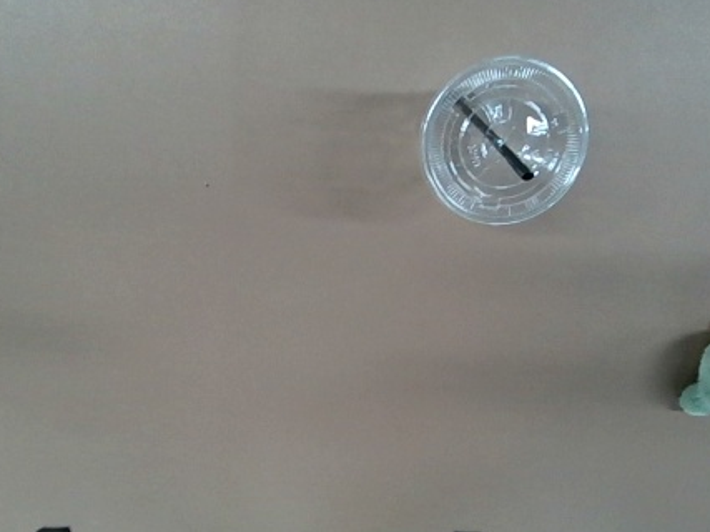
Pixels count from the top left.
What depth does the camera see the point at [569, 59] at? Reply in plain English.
It's roughly 52.0 centimetres from the lens.
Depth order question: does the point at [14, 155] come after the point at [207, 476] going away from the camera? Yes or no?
no
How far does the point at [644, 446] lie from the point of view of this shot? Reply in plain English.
I'd say 61.3 centimetres.
